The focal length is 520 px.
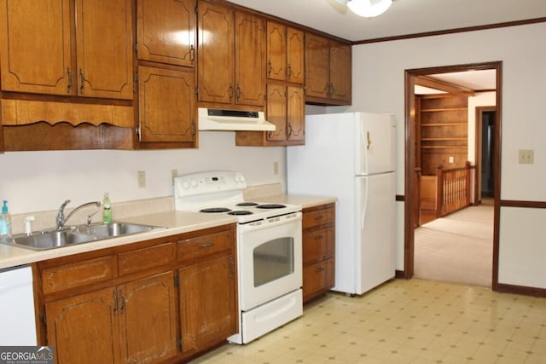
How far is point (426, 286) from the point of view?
4875 millimetres

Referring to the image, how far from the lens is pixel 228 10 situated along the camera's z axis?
12.3 ft

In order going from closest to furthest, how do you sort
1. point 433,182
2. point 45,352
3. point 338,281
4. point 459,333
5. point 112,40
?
point 45,352
point 112,40
point 459,333
point 338,281
point 433,182

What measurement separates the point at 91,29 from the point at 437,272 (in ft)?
13.5

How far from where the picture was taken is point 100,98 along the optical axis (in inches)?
113

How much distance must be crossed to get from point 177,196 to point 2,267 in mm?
1627

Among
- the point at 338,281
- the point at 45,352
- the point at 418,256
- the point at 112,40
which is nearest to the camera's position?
the point at 45,352

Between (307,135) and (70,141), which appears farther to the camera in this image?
(307,135)

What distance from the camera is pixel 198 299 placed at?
316 cm

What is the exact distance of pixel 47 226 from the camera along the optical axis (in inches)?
116

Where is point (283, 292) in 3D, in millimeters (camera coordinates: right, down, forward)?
(79, 820, 3842)

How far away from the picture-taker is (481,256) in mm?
6117

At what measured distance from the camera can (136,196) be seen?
11.5ft

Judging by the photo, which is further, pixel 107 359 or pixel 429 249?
pixel 429 249

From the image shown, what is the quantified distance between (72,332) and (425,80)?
6.88 metres

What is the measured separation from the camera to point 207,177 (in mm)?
3957

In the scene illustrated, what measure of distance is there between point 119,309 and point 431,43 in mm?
3710

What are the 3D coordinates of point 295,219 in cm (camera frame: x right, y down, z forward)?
(17, 28, 392)

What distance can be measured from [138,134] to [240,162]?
1.40 m

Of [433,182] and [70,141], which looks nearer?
[70,141]

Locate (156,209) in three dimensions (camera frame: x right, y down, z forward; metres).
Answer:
(-0.80, 0.19, 3.59)

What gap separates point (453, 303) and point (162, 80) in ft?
9.74

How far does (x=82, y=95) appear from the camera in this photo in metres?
2.77
